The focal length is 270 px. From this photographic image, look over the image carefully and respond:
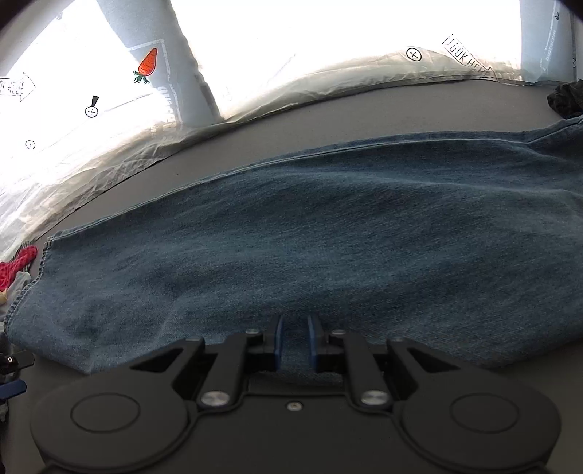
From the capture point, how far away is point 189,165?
354 millimetres

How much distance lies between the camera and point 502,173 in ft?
0.639

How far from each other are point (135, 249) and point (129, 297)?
0.064 m

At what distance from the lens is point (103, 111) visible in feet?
1.082

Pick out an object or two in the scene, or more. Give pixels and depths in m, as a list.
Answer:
- jeans (328, 233): 0.198 m

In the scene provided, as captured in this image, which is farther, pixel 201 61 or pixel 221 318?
pixel 201 61

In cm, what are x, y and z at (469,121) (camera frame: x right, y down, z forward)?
(22.5, -17.1, 27.1)

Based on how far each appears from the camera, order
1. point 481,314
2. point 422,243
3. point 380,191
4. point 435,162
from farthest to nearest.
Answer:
point 435,162, point 380,191, point 422,243, point 481,314

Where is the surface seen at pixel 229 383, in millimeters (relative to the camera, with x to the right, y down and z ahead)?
(-18, 34, 62)

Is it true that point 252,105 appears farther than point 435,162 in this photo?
Yes

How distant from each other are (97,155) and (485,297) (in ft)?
2.009

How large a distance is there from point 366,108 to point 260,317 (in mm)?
319

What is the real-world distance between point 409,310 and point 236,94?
387 millimetres

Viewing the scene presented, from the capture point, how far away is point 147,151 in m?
0.398

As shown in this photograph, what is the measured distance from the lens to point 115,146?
1.310 ft

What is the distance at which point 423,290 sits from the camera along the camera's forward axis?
0.149m

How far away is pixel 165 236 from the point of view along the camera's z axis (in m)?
0.255

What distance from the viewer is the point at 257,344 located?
0.094 meters
